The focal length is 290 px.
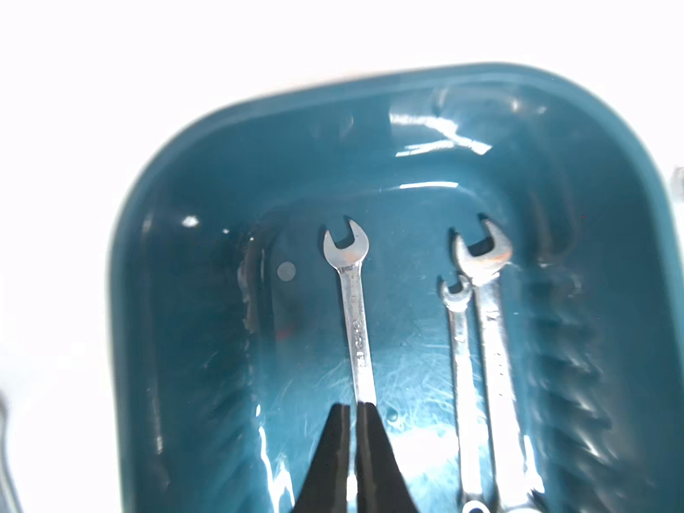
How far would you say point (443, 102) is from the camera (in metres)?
0.093

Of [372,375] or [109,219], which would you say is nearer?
[372,375]

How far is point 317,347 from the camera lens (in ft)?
0.478

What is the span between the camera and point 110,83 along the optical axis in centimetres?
16.5

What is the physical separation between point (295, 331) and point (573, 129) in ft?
0.442

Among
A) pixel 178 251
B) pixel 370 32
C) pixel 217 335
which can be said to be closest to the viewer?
pixel 178 251

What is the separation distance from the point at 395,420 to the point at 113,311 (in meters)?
0.124

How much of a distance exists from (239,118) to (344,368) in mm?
112

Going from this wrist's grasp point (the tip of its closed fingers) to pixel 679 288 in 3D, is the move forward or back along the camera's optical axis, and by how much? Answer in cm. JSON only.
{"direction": "back", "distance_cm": 2.3}

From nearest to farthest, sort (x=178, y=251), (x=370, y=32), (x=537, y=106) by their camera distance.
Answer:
(x=537, y=106) → (x=178, y=251) → (x=370, y=32)

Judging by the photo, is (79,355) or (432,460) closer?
(432,460)

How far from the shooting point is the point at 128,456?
0.091 meters

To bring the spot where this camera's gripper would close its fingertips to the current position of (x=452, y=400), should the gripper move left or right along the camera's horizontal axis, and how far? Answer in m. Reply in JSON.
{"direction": "right", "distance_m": 0.050}

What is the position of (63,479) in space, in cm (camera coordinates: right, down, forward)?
(-14.8, 11.1, 16.2)

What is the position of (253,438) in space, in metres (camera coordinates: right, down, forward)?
(-0.043, 0.083, 0.143)

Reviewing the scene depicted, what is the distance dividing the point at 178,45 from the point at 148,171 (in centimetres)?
11.6

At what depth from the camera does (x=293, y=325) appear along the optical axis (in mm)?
147

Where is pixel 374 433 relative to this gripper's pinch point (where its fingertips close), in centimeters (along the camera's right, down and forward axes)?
(0.4, -0.4, -1.8)

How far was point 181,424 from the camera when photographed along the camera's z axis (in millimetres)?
109

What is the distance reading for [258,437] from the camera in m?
0.145

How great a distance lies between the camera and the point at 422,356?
0.460 feet

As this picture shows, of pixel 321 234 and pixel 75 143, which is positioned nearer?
pixel 321 234

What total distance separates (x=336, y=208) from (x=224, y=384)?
0.092 metres

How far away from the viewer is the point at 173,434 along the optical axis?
0.105 m

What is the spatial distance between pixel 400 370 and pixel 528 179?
0.324 ft

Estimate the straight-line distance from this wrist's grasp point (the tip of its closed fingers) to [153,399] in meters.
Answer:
0.067

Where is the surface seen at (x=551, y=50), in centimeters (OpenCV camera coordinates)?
(10.6, -9.8, 13.9)
